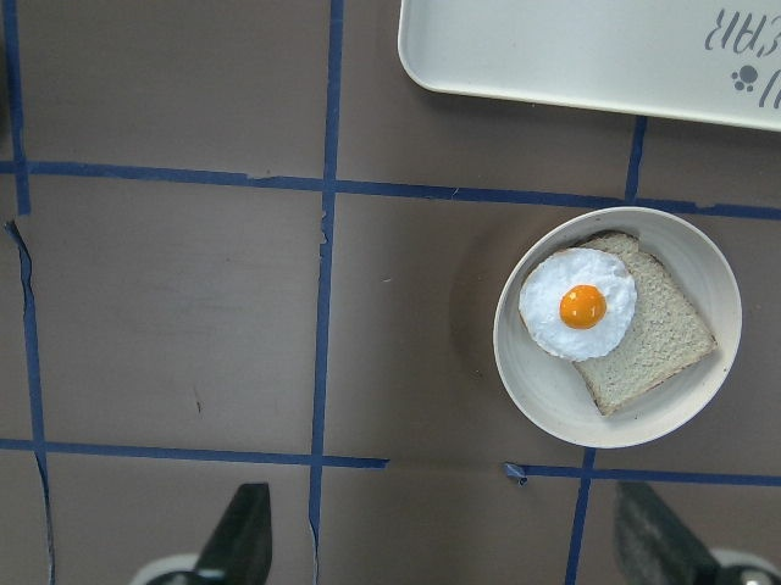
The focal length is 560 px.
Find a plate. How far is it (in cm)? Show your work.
Location: (546, 386)
Edges: (504, 383), (730, 270)
Size in pixels = √((730 − 504)² + (383 − 270)²) = 253 px
True size ≈ 19.7 cm
Depth = focal length × true size / size in pixels = 560 × 19.7 / 253 = 43.6 cm
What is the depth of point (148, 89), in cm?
43.2
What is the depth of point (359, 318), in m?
0.47
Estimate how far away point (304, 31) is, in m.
0.42
